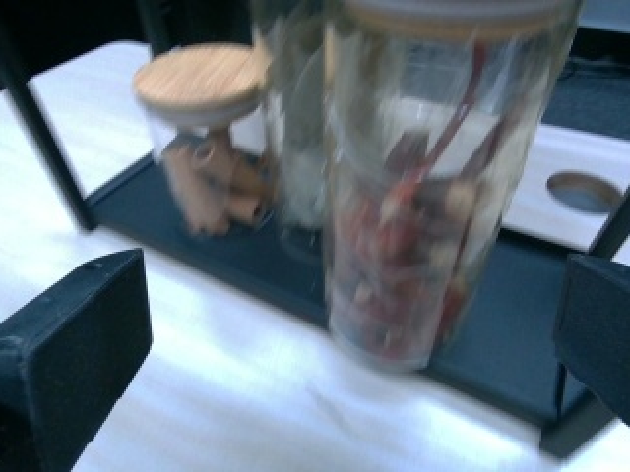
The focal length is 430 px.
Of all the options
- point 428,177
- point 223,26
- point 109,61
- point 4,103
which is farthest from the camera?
point 223,26

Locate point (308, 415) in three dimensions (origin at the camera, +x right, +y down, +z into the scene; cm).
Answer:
(-0.3, 8.2, 19.3)

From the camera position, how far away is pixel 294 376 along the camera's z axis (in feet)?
0.68

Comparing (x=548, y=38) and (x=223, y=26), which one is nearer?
(x=548, y=38)

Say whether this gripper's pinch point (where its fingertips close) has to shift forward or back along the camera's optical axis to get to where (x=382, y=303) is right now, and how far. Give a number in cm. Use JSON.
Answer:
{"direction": "forward", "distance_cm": 4.8}

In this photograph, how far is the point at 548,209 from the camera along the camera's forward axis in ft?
0.95

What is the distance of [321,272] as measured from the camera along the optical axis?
236mm

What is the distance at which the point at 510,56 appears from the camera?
0.10 metres

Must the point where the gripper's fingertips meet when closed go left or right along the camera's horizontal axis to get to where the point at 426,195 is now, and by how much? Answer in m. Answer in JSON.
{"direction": "right", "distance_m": 0.025}

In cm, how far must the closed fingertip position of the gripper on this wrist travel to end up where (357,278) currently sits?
4.7

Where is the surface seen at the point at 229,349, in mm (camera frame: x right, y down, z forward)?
(-44, 58, 219)

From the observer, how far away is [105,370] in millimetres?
71

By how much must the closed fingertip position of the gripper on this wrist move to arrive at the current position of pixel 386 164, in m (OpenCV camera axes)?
(0.013, -0.027, 0.013)

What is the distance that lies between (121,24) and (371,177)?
1.58 metres

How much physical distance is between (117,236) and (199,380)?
4.93 inches

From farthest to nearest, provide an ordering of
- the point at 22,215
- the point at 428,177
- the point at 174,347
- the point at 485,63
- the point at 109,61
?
the point at 109,61, the point at 22,215, the point at 174,347, the point at 428,177, the point at 485,63

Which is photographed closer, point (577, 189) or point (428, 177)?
point (428, 177)

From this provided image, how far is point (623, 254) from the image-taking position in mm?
257

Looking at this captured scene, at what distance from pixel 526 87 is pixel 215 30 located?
5.493ft

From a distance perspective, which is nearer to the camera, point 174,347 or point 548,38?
point 548,38

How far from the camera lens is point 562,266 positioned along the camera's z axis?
0.23 meters

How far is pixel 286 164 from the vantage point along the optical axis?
0.21m

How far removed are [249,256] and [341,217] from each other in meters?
0.11

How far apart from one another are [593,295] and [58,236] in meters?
0.30

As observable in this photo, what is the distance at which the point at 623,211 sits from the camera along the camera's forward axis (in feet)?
0.64

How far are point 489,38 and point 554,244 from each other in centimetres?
16.7

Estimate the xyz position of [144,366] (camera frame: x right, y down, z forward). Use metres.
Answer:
(-0.085, 0.065, 0.212)
